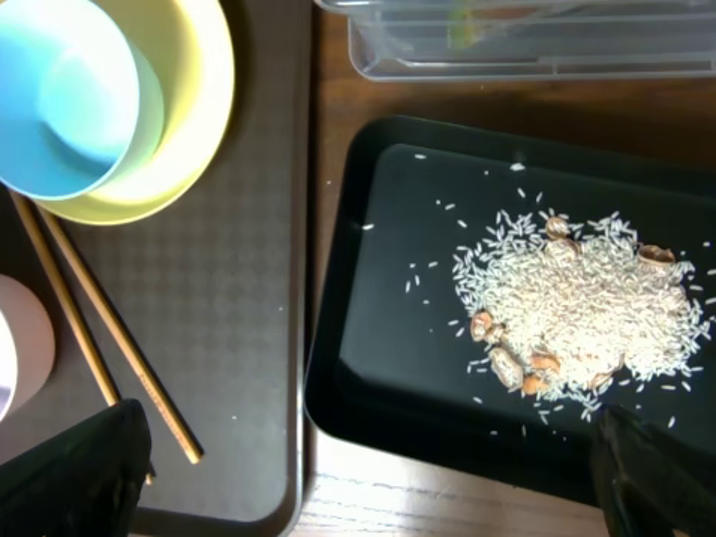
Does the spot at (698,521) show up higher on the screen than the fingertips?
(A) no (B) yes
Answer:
(A)
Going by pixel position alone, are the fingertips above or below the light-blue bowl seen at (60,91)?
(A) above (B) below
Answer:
(B)
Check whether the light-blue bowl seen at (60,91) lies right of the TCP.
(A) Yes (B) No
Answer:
(B)
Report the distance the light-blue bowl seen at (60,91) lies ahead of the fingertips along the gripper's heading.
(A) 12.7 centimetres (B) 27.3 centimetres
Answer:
(B)
